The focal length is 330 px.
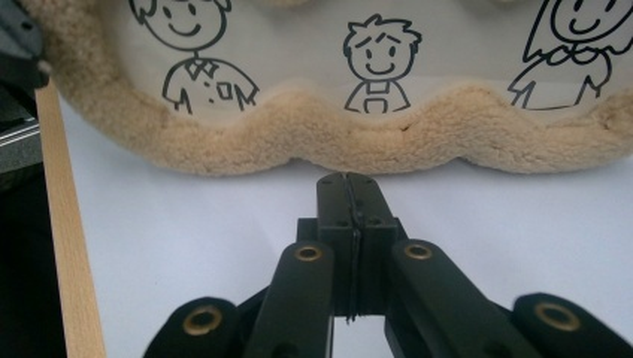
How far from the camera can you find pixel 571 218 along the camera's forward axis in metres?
0.171

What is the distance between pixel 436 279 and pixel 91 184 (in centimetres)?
19.9

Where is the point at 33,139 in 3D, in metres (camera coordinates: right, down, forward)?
(-0.921, -0.128, 1.051)

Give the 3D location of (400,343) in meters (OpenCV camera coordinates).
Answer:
(0.018, 0.036, 0.069)

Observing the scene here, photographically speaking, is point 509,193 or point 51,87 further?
point 51,87

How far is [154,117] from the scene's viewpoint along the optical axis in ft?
0.554

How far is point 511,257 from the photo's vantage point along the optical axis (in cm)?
16.2

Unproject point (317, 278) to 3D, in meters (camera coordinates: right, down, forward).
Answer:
(0.000, 0.020, 0.066)

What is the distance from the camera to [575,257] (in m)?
0.161

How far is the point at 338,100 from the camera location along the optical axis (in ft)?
0.553

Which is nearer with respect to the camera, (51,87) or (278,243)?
(278,243)

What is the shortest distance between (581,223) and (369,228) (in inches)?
6.08

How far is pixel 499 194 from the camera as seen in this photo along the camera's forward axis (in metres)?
0.179

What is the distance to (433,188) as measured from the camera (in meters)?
0.183

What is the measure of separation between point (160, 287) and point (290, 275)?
11.9 cm

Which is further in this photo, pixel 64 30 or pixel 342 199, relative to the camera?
pixel 64 30

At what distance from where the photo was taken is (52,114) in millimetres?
220

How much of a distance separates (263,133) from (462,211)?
0.114m

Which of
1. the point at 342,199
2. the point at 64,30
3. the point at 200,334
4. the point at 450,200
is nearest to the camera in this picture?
the point at 200,334

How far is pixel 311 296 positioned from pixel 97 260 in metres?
0.154

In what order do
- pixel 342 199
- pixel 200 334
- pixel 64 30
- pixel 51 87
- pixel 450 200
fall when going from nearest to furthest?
pixel 200 334
pixel 342 199
pixel 64 30
pixel 450 200
pixel 51 87

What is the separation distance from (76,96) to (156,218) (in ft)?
0.229

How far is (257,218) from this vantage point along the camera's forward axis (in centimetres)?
17.1
